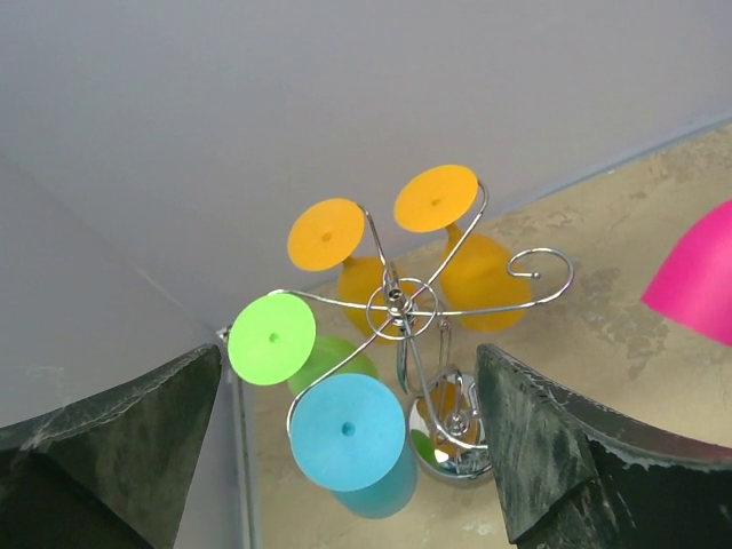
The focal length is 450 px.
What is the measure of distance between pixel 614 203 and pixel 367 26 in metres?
0.480

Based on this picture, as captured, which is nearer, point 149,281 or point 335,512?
point 335,512

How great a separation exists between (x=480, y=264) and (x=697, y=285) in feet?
0.559

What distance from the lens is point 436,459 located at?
0.567 metres

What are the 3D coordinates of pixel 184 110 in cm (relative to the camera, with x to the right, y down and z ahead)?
(-22.6, -20.3, 53.3)

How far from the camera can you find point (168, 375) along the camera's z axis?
0.364ft

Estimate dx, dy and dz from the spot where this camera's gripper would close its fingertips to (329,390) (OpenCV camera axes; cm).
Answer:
(-2.0, 5.2, 15.6)

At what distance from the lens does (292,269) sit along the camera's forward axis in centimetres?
77.5

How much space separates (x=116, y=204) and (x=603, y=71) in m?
0.714

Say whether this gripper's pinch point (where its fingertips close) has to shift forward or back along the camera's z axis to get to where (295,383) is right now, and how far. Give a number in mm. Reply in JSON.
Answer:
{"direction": "forward", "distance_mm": 198}

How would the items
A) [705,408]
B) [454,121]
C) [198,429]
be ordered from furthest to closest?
[454,121], [705,408], [198,429]

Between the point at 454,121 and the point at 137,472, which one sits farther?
the point at 454,121

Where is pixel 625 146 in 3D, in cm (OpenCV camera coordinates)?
(43.5, -22.6, 75.7)

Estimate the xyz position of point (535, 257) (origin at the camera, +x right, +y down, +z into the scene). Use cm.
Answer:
(26.2, -3.3, 70.8)

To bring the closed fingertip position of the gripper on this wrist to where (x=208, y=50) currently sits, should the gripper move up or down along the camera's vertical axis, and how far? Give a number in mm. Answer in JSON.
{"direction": "up", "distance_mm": 280}

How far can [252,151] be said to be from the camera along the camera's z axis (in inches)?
23.51

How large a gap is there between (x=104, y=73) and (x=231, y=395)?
1.681ft

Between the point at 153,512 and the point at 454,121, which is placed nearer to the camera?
the point at 153,512

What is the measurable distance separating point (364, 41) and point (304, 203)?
9.60 inches

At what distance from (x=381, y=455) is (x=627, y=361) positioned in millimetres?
443

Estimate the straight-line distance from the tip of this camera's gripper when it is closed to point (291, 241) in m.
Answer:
0.270

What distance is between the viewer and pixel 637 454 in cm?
6.1

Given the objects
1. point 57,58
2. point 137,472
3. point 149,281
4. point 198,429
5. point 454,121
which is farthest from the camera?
point 149,281

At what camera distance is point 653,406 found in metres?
0.539

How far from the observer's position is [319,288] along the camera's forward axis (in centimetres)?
81.2

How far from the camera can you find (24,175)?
529mm

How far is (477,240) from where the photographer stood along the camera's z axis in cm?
42.9
